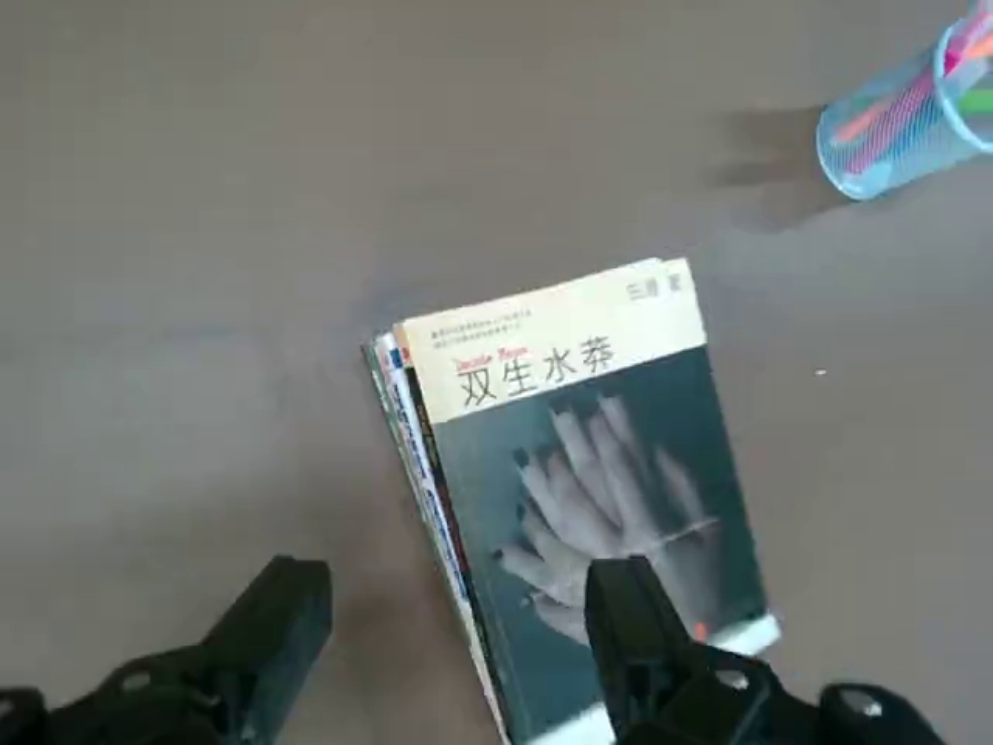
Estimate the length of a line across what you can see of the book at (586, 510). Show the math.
Physical size ≈ 17.0 cm
Endpoints: (436, 548), (734, 474)
Size in the image = √((734 − 436)² + (548 − 474)²) = 307 px
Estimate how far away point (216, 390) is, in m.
0.297
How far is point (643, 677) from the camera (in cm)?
9.8
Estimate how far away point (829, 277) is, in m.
0.462
